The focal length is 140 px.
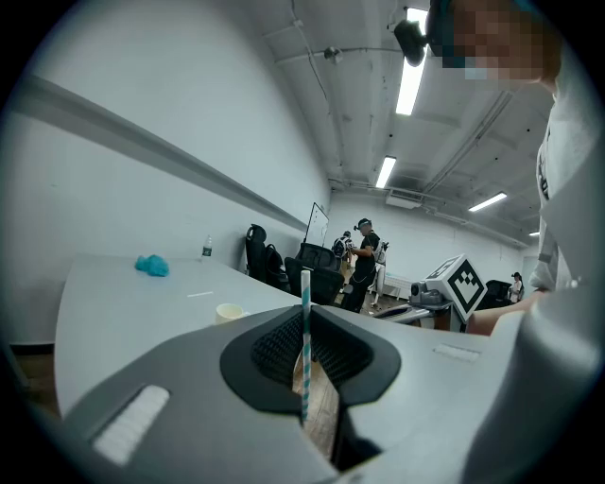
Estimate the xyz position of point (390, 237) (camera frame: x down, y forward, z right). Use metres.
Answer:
(-0.077, 4.262, 2.840)

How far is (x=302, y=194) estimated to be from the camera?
2712 mm

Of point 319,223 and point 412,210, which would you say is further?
point 412,210

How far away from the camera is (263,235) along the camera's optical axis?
1444mm

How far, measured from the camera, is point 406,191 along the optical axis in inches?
134.87

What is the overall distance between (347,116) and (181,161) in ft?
8.754

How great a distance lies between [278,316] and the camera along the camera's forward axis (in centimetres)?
8.8

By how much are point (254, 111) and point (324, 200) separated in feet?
11.119

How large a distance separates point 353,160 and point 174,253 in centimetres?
390.7

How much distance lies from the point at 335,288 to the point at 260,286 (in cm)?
54.7

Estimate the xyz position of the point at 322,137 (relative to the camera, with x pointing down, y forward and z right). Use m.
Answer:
(-2.141, 2.582, 0.384)

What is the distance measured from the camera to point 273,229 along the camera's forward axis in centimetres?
232.0

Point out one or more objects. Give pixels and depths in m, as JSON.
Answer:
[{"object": "teal-and-white striped straw", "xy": [305, 293], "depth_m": 0.104}, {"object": "cup", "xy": [229, 311], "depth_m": 0.401}]

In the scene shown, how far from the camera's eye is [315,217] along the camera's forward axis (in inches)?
95.33

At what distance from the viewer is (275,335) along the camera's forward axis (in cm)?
7.3

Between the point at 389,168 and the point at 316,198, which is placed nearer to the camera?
the point at 389,168

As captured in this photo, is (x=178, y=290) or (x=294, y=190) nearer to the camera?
(x=178, y=290)

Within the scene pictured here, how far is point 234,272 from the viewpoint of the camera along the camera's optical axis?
3.193ft
